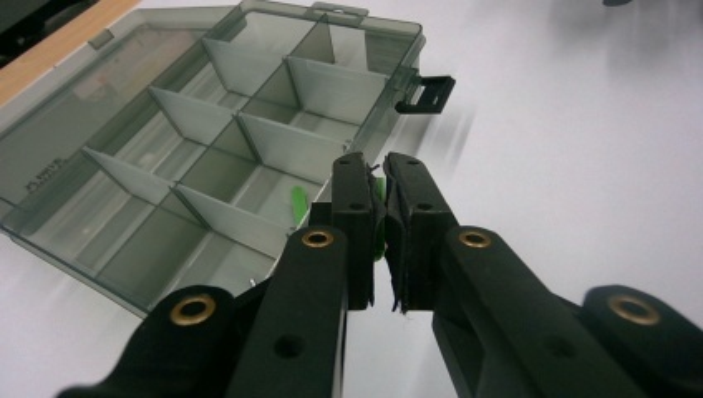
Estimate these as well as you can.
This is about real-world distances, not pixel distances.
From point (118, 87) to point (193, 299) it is 28.2 cm.
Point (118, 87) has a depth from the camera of 27.6 cm.
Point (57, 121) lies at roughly 26.0 cm from the camera.
